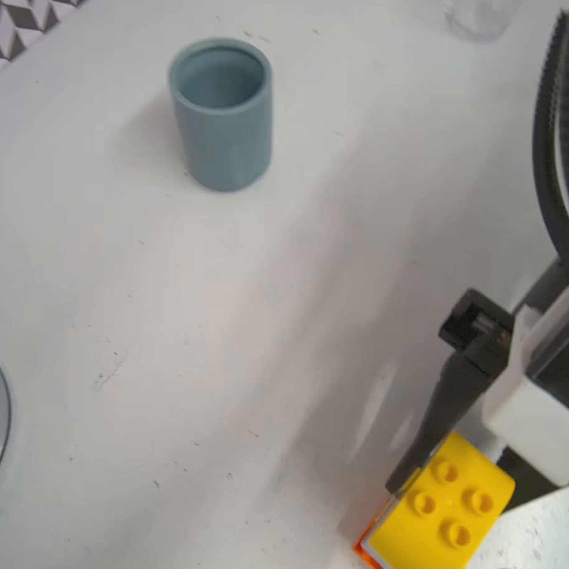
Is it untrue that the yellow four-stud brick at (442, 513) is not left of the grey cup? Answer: no
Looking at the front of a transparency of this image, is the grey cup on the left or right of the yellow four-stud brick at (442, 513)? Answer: left
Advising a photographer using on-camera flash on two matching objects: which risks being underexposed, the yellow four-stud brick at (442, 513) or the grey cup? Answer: the grey cup
